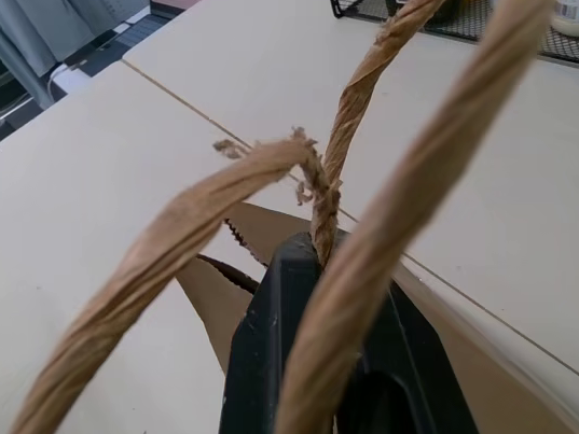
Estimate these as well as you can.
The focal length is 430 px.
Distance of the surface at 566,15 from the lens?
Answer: 33.2 centimeters.
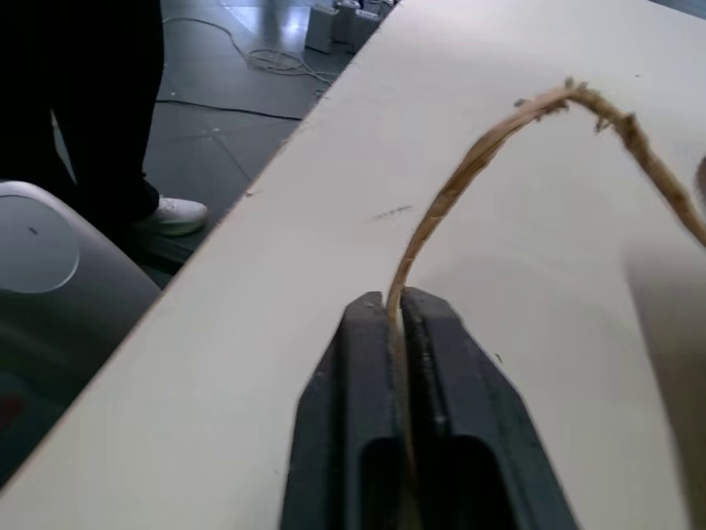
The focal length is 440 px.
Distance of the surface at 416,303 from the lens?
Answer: 8.5 centimeters.
